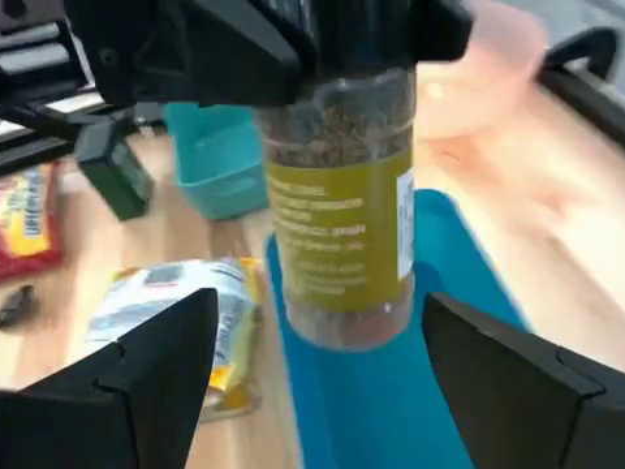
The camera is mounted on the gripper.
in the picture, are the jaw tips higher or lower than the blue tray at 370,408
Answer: Higher
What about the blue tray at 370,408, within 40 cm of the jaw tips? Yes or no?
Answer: Yes
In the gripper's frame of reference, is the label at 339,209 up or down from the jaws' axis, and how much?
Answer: Up 2.2 cm
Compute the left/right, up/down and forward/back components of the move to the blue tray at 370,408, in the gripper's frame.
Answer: Right 4.4 cm / down 14.1 cm / forward 11.8 cm
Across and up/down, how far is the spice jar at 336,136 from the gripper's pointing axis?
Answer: Right 0.2 cm / up 4.2 cm
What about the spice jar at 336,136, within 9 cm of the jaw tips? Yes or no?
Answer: Yes
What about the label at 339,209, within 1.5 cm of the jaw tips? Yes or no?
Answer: No
